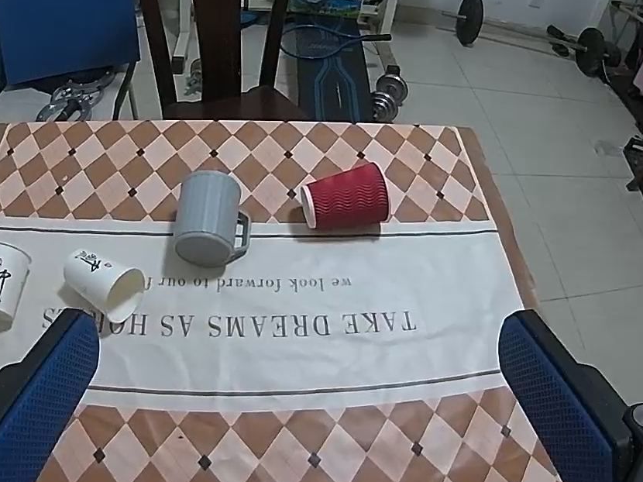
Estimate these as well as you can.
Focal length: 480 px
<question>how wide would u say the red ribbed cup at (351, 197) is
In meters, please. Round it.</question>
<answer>0.07 meters, roughly.</answer>
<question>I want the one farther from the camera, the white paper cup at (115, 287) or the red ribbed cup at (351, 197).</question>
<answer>My answer is the red ribbed cup.</answer>
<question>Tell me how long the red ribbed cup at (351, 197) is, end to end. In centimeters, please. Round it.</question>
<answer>12 centimeters, roughly.</answer>
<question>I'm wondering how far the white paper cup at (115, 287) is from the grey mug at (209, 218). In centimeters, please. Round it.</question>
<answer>approx 14 centimeters</answer>
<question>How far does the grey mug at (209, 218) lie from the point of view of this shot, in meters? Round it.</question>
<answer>Roughly 0.57 meters from the viewpoint.</answer>
